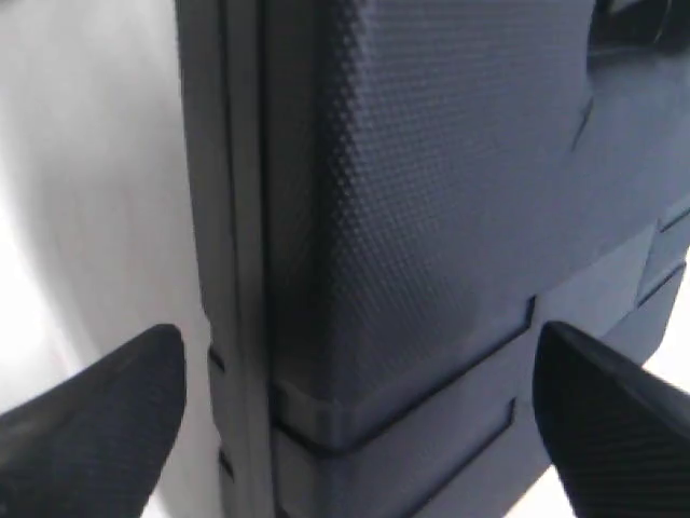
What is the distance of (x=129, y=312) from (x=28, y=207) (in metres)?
0.046

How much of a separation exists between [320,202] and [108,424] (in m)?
0.050

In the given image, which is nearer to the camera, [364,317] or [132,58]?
[364,317]

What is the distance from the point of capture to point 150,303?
0.617ft

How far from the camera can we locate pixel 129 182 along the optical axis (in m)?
0.191

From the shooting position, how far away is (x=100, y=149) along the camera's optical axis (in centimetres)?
18.7

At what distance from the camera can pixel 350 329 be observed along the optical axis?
3.37 inches

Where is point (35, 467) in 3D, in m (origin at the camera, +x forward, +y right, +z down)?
(0.066, -0.038, 0.028)

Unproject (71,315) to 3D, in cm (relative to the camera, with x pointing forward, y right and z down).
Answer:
(17.2, -8.7, 2.5)

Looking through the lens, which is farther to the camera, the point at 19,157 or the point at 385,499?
the point at 19,157

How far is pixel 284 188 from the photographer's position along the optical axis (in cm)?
8.1

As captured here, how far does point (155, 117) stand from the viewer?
0.200 metres

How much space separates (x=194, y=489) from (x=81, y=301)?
0.075 m

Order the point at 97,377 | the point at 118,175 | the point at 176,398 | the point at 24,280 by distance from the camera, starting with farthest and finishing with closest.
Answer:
the point at 118,175 > the point at 24,280 > the point at 176,398 > the point at 97,377

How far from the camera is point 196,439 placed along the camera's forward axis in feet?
0.621

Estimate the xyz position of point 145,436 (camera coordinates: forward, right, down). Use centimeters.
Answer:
(10.0, -3.7, 3.7)

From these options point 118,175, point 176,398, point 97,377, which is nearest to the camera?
point 97,377

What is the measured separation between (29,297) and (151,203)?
50 mm

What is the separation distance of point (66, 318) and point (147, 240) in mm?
37

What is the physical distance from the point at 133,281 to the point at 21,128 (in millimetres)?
60

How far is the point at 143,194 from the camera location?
0.193 meters

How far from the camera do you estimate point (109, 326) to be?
0.585 feet

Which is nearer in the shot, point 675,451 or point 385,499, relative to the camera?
point 675,451
